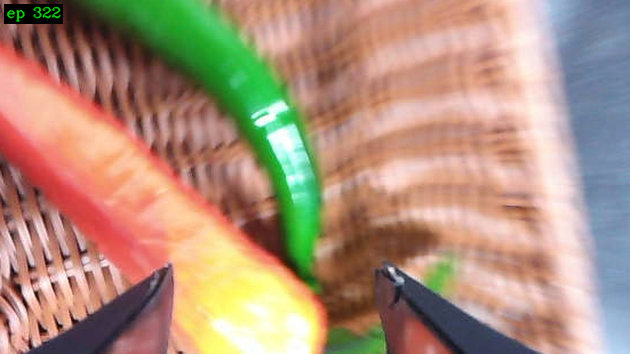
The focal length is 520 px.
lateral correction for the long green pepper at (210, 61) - Left 0.02 metres.
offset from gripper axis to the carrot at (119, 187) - Left 0.04 metres, up 0.02 metres.
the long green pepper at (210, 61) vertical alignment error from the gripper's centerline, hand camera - Up 0.05 metres.
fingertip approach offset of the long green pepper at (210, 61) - 0.04 metres.
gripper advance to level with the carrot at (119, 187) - 0.02 metres.
